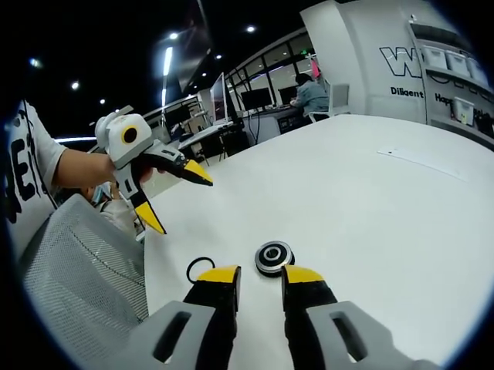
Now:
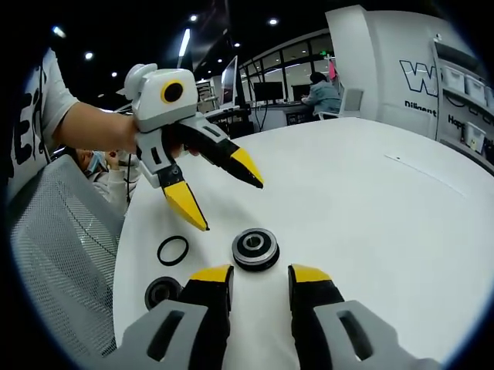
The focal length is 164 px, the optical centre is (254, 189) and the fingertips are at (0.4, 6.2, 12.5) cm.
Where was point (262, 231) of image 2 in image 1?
[278, 243]
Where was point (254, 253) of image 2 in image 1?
[273, 263]
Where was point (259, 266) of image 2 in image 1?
[278, 273]
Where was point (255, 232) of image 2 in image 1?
[272, 245]
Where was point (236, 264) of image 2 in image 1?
[259, 272]
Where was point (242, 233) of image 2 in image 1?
[262, 247]
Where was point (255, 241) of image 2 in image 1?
[273, 253]
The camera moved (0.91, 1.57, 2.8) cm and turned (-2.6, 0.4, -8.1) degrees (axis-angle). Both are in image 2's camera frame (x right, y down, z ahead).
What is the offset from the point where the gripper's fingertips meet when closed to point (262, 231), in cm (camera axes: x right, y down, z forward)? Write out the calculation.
Same point in image 1: (278, 243)
Lens distortion: small
Corrected for the turn = (278, 243) rotated by (2.6, -0.4, 8.1) degrees = (269, 238)
Disparity in x = 269 − 262 = 7 px, too small to triangulate
Estimated depth ≈ 15.2 cm
Right of the camera = (x − centre x) × depth / focal length = (262 − 254) × 15.2 / 164 = 0.7 cm
Down from the camera = (y − centre y) × depth / focal length = (231 − 189) × 15.2 / 164 = 3.9 cm
Offset = (right, down, depth) − fingertips = (0.7, 3.9, 15.2) − (0.4, 6.2, 12.5) = (0.3, -2.3, 2.7) cm
Between the fingers? no
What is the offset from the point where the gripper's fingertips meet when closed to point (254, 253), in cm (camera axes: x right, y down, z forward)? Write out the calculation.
Same point in image 1: (273, 263)
Lens distortion: small
Corrected for the turn = (273, 263) rotated by (2.6, -0.4, 8.1) degrees = (262, 256)
Disparity in x = 262 − 254 = 8 px, too small to triangulate
Estimated depth ≈ 13.2 cm
Right of the camera ≈ 0.0 cm
Down from the camera ≈ 5.5 cm
Offset = (right, down, depth) − fingertips = (0.0, 5.5, 13.2) − (0.4, 6.2, 12.5) = (-0.4, -0.7, 0.7) cm
Between the fingers? maybe
